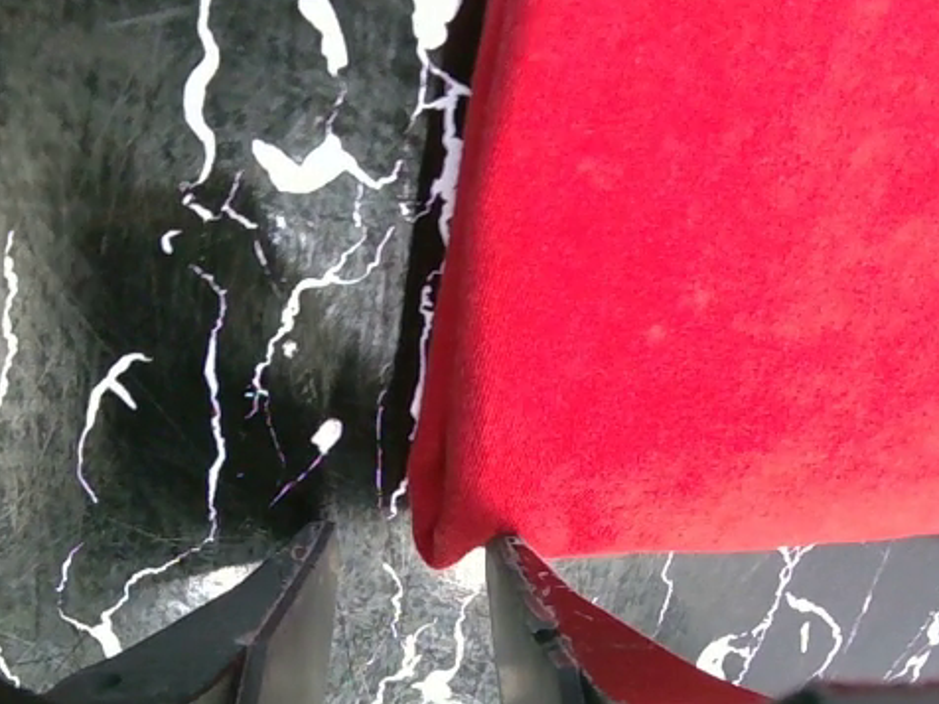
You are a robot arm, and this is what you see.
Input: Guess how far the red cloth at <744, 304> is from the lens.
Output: 153 mm or so.
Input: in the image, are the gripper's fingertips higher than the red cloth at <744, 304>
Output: No.
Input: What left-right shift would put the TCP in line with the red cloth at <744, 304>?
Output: It comes to 66 mm right.
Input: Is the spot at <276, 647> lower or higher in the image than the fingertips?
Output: The spot at <276, 647> is lower in the image.
